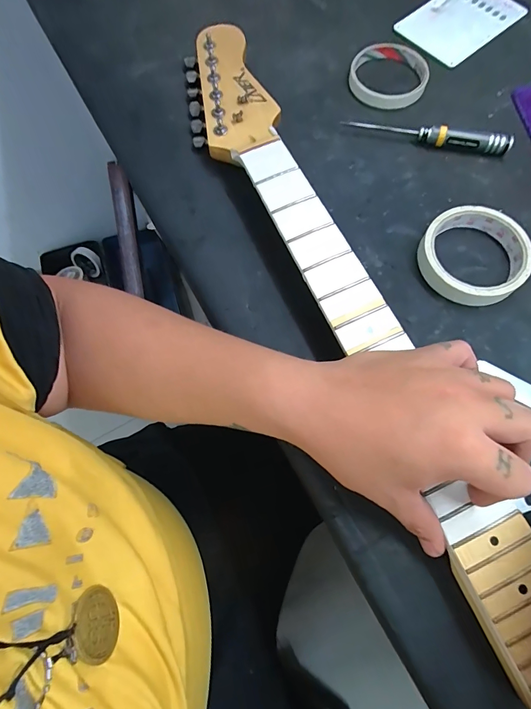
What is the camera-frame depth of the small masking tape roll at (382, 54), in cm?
41.1
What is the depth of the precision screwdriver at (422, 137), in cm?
38.3
